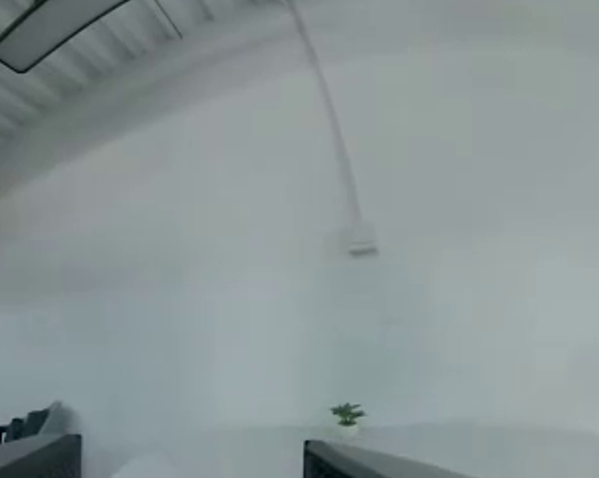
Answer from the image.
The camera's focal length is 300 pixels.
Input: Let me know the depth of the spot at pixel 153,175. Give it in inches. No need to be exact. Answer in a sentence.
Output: From the viewpoint of this photo, the spot at pixel 153,175 is 44 in away.
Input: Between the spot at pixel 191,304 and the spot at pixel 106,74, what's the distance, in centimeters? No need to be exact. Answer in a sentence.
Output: A string stretched from the spot at pixel 191,304 to the spot at pixel 106,74 would measure 137 cm.
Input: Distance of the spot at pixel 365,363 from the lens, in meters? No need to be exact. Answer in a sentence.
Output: From the viewpoint of this photo, the spot at pixel 365,363 is 0.86 m away.
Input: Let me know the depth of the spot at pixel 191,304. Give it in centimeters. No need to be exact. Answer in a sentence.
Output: Seen from the camera, the spot at pixel 191,304 lies at a depth of 97 cm.
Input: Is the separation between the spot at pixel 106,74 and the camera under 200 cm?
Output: yes
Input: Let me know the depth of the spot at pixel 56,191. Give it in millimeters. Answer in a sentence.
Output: Relative to the camera, the spot at pixel 56,191 sits at a depth of 1201 mm.
